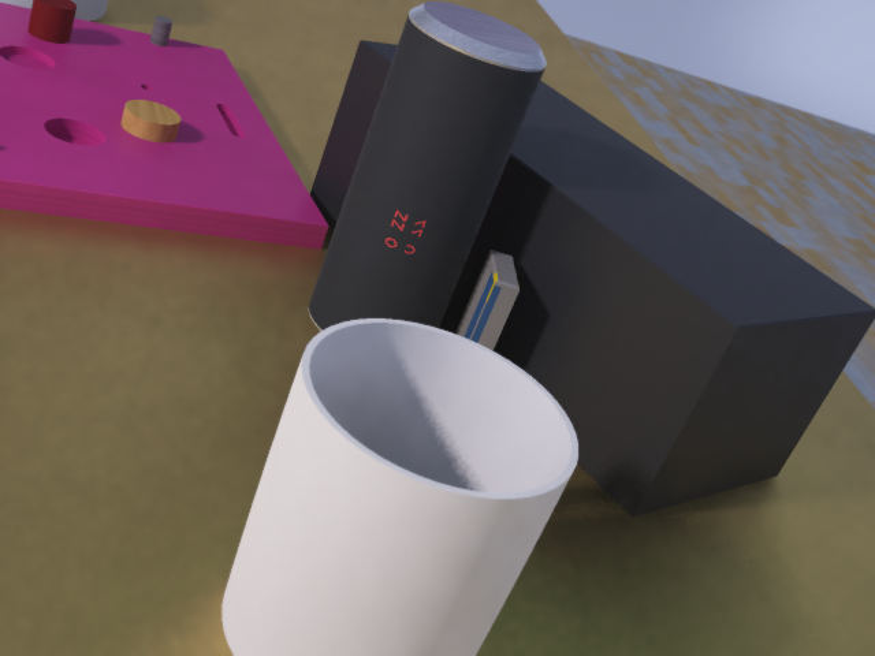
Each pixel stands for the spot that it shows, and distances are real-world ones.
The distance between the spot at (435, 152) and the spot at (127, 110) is 18.9 centimetres.
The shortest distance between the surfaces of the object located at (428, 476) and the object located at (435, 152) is 8.0 centimetres.
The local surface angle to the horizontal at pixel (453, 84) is 90 degrees.
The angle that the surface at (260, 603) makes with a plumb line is 1 degree.
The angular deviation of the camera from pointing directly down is 63 degrees.
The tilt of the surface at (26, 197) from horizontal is 90 degrees.
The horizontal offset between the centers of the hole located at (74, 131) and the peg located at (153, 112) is 4.0 centimetres.
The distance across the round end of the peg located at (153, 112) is 2.6 centimetres.
